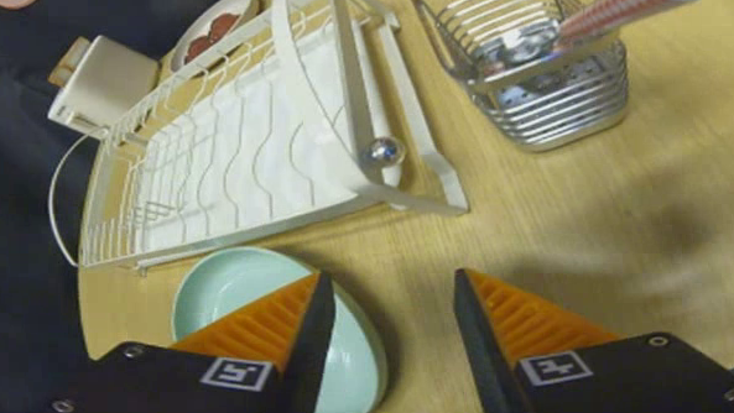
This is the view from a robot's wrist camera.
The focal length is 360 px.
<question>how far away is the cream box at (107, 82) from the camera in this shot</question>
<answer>472 millimeters</answer>
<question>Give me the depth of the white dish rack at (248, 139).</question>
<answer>364 millimeters</answer>
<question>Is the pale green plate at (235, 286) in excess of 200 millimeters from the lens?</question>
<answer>yes</answer>
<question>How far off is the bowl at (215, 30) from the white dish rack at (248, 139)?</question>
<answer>251 millimeters</answer>
